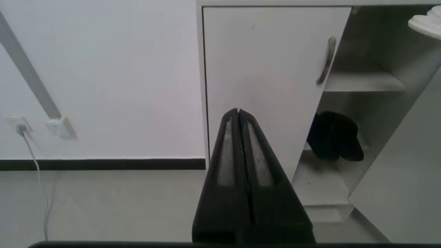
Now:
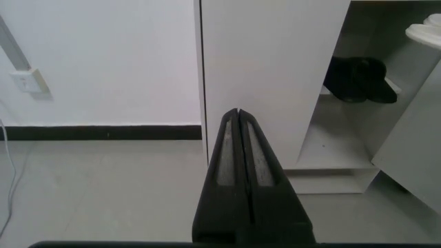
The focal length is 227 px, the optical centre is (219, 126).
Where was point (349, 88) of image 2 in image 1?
[327, 147]
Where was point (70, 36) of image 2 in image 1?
[96, 93]
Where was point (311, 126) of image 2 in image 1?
[300, 162]
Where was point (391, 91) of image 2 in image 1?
[359, 150]
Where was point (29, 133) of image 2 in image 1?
[56, 165]
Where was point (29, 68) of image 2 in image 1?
[60, 116]
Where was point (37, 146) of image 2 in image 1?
[63, 175]
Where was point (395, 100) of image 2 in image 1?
[362, 159]
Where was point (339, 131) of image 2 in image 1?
[323, 168]
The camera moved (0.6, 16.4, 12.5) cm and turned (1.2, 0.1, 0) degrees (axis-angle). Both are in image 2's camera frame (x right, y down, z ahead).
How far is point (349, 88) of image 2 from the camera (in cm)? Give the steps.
Same point in image 1: (327, 147)
Lens distortion: small
With the camera's turn undone = (327, 147) rotated by (-1.2, -0.1, 0) degrees = (327, 152)
Disparity in y = 152 − 88 = 64 px
Pixels from centre = 152 − 126 = 26 px
Depth = (focal length × move down − pixels from centre × move ahead) / disparity = (227 × 16.4 − 26 × 12.5) / 64 = (3722.8 − 325) / 64 = 3397.8 / 64 = 53.1 cm
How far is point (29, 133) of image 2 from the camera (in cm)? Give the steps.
Same point in image 1: (56, 165)
Lens distortion: small
With the camera's turn undone = (56, 165) rotated by (-1.2, -0.1, 0) degrees = (55, 170)
Disparity in y = 170 − 133 = 37 px
Pixels from centre = 170 − 126 = 44 px
Depth = (focal length × move down − pixels from centre × move ahead) / disparity = (227 × 16.4 − 44 × 12.5) / 37 = (3722.8 − 550) / 37 = 3172.8 / 37 = 85.8 cm
